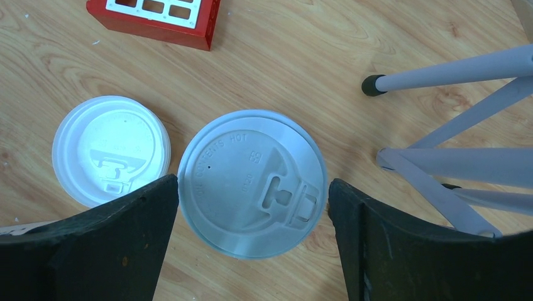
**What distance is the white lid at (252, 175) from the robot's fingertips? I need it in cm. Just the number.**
0.4

